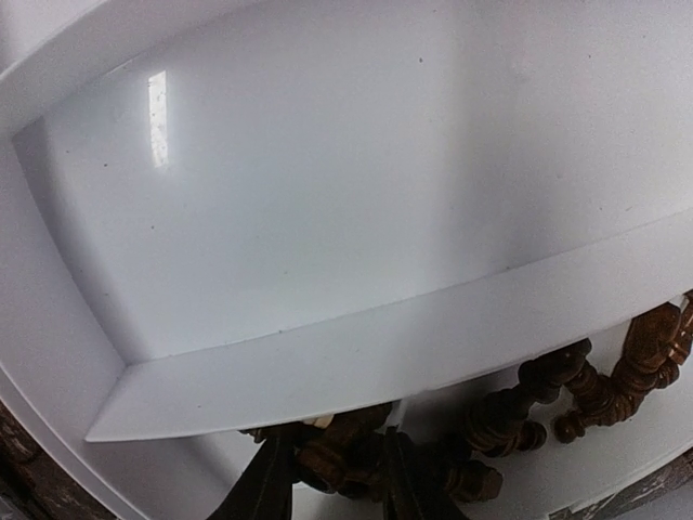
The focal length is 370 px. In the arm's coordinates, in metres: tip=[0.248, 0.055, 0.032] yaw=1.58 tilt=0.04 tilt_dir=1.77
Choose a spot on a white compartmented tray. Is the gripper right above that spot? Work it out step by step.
White compartmented tray: at (439, 192)
Spot straight below the gripper: (335, 405)
Offset right in the picture ≈ 0.025 m
Offset up in the picture ≈ 0.066 m
Picture right, in the arm's axes = (cos(yaw), sin(yaw)) = (cos(1.58), sin(1.58)) = (-0.009, 1.000)
Picture up, in the arm's axes = (-sin(yaw), cos(yaw)) = (-1.000, -0.009)
Move = offset right · picture right + offset up · picture up = 0.025 · (-0.009, 1.000) + 0.066 · (-1.000, -0.009) = (-0.066, 0.024) m
New position = tip + move = (0.248, 0.055) + (-0.066, 0.024) = (0.182, 0.079) m
Length of the move = √((-0.066)² + 0.024²) = 0.070 m
Lined up (within 0.02 m)? 0.070 ≥ 0.02, so no
